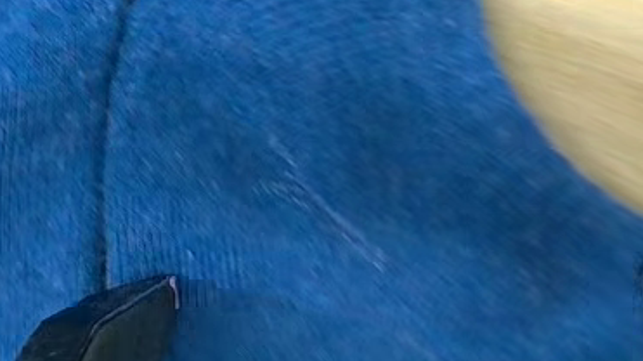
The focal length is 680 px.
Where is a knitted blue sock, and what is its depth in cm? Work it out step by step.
Location: (415, 337)
Edge pixels: (110, 270), (642, 278)
Size in pixels = √((642 - 110)² + (278 - 270)²) = 532 px
True size ≈ 8.1 cm
Distance from the camera = focal length × true size / size in pixels = 680 × 8.1 / 532 = 10.4 cm
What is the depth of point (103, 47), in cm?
9.3
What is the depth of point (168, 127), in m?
0.10
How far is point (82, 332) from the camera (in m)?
0.07
